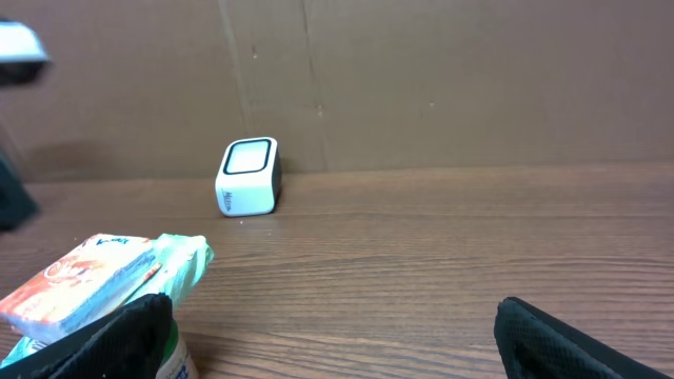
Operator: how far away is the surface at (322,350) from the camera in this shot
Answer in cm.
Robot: 30.1cm
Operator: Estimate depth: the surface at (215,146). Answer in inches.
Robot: 27.2in
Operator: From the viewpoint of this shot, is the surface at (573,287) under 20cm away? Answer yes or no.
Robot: no
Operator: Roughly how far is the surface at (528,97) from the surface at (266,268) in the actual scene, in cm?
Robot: 46.7cm
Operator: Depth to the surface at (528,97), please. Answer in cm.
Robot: 53.0cm
